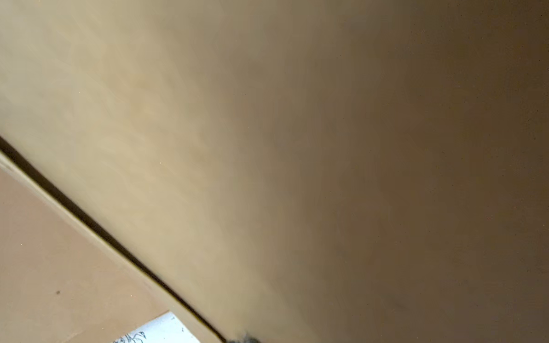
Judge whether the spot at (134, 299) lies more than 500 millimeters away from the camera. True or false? False
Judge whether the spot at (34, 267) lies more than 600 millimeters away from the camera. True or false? False
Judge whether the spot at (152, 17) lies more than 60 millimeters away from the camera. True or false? False
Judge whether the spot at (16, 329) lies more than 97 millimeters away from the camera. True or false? True
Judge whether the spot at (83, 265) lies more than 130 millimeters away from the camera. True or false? True
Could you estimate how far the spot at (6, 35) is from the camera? 56 millimeters
